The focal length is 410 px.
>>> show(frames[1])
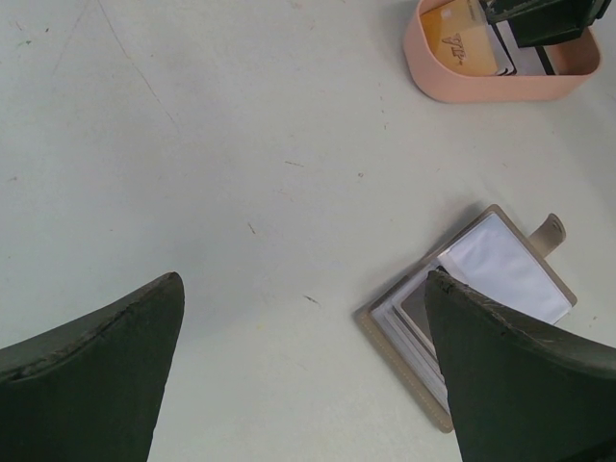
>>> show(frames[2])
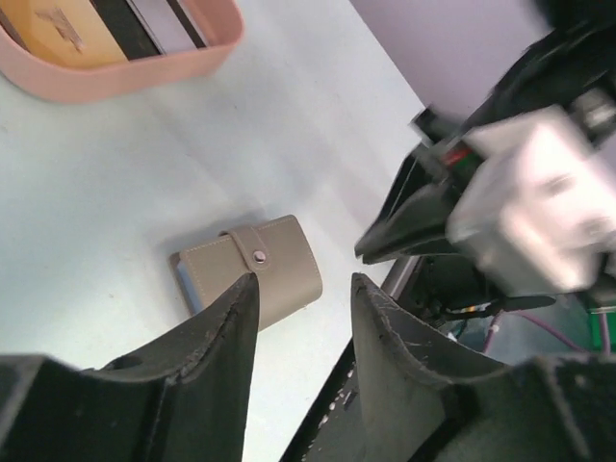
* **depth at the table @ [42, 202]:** 25.2 centimetres
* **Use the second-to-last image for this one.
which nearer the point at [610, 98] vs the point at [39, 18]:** The point at [39, 18]
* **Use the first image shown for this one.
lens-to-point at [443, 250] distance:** 33.4 centimetres
